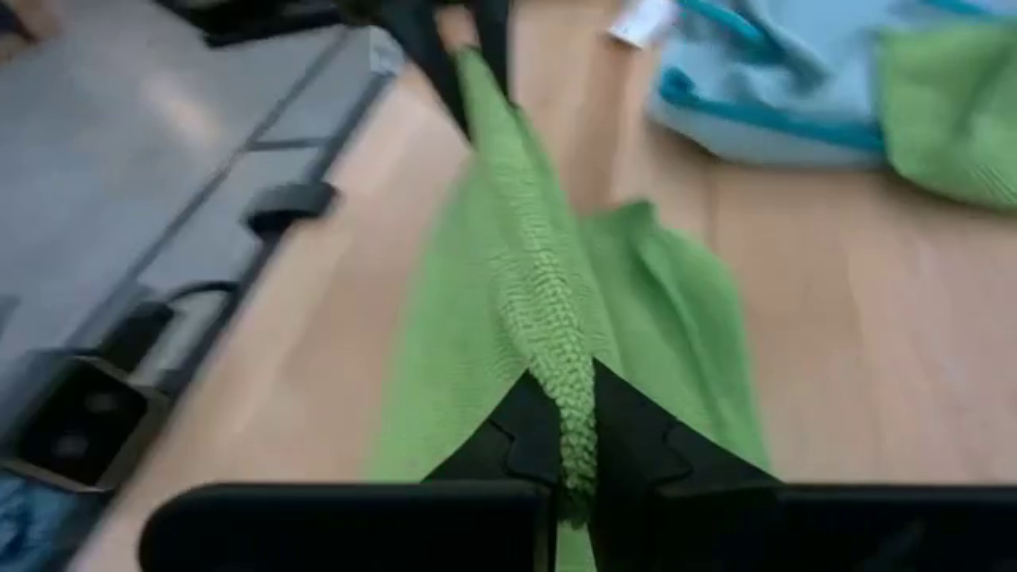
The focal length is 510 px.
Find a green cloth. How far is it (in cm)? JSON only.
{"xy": [549, 291], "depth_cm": 10.2}
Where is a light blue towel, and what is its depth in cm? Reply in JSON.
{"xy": [765, 89], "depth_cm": 23.5}
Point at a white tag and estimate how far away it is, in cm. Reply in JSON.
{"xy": [644, 24], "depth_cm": 33.6}
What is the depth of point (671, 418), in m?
0.07
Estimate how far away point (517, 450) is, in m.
0.07
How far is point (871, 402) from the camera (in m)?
0.16
